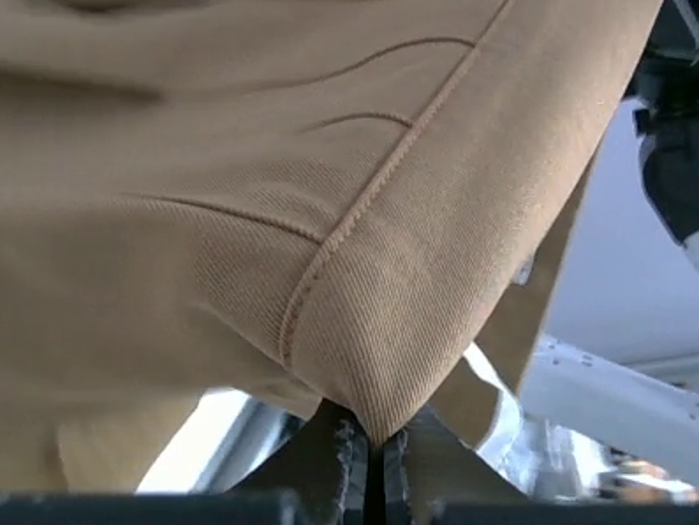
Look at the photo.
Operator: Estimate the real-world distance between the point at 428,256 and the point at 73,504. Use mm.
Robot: A string stretched from the point at 428,256 to the point at 73,504 would measure 89 millimetres.
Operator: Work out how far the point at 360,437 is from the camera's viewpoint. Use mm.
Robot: The point at 360,437 has a depth from the camera of 100 millimetres.
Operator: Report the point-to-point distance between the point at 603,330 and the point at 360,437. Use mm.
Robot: A straight line from the point at 603,330 to the point at 360,437 would be 937 millimetres long.
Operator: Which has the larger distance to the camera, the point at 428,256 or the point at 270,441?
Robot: Of the two, the point at 428,256 and the point at 270,441, the farther is the point at 270,441.
